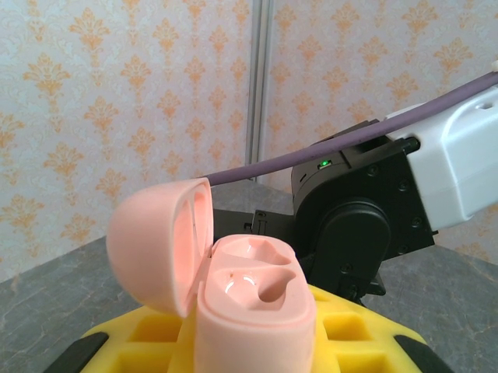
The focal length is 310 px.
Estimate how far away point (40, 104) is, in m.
0.427
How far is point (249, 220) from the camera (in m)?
0.208
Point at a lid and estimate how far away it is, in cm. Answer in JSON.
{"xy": [159, 231], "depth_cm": 5.0}
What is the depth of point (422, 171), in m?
0.143
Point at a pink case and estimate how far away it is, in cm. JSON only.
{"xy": [246, 281], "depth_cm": 6.1}
